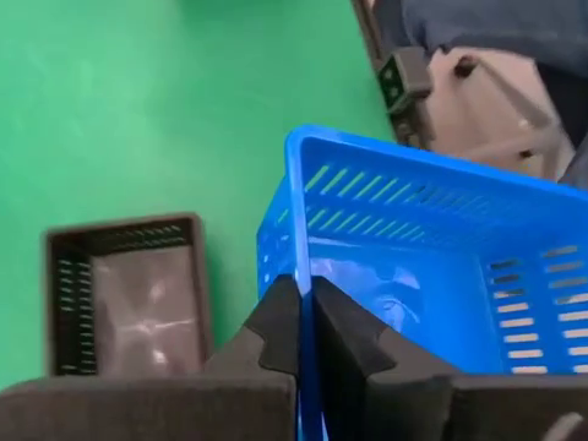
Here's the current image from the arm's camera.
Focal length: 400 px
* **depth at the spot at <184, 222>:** 297 millimetres
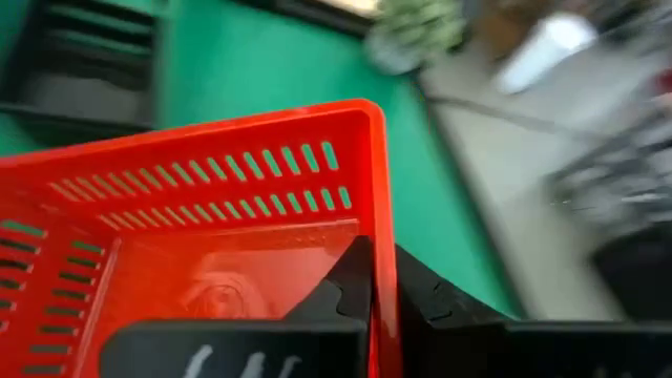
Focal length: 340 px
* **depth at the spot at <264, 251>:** 167 millimetres
